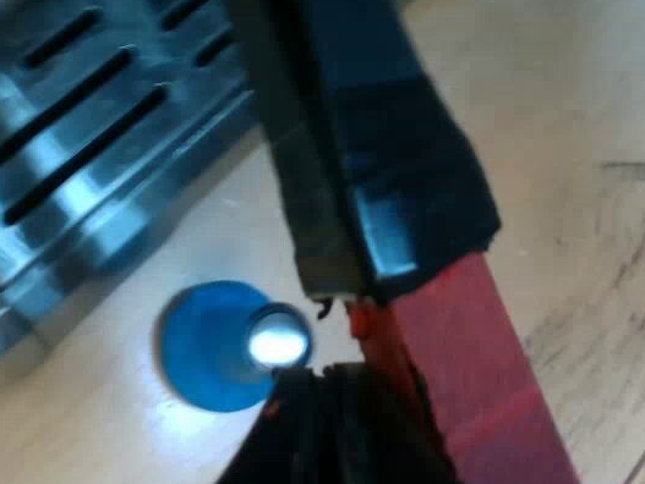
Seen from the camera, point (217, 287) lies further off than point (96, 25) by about 5.0 centimeters.
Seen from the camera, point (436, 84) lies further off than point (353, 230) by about 25.7 centimeters.
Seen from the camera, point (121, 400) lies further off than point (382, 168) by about 17.2 centimeters.
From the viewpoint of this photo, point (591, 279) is 37.6 centimeters away.
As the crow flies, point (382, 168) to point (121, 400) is 20.3 centimeters.
